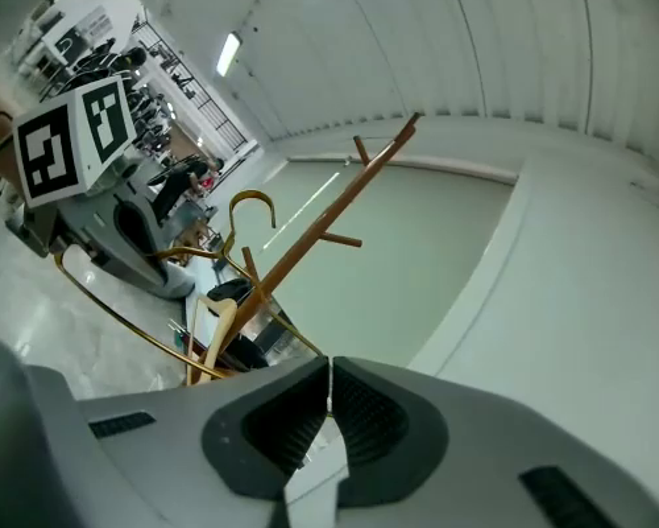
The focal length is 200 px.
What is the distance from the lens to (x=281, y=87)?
2313 millimetres

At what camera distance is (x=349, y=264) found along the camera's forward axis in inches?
52.05

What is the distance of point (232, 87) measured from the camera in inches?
111.49

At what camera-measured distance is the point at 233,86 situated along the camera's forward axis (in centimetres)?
282.4

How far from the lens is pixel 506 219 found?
73.1cm

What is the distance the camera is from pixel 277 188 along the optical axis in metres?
2.924

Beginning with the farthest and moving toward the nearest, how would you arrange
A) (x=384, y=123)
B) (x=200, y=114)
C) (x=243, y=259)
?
(x=200, y=114) > (x=243, y=259) > (x=384, y=123)

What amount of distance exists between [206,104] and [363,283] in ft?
23.365

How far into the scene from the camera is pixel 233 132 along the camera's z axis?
5.231 meters

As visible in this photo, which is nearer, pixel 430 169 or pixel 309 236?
pixel 309 236

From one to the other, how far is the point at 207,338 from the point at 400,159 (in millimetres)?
2340

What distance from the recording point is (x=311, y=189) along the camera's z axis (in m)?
2.285

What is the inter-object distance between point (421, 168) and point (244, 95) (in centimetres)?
382.2

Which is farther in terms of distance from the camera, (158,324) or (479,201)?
(158,324)

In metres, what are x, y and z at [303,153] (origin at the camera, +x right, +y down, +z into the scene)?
(-0.424, -1.822, 3.009)

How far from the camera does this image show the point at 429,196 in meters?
1.311

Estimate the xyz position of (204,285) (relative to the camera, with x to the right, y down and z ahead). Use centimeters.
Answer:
(-139.9, 24.8, 200.7)

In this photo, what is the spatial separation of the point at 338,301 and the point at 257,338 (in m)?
0.757

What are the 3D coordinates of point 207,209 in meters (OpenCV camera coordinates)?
(-2.285, -1.022, 3.297)

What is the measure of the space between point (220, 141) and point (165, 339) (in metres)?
6.277

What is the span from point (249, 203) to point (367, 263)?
8.647 ft

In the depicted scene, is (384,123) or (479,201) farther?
(384,123)

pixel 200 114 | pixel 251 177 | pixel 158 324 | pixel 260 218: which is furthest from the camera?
pixel 200 114
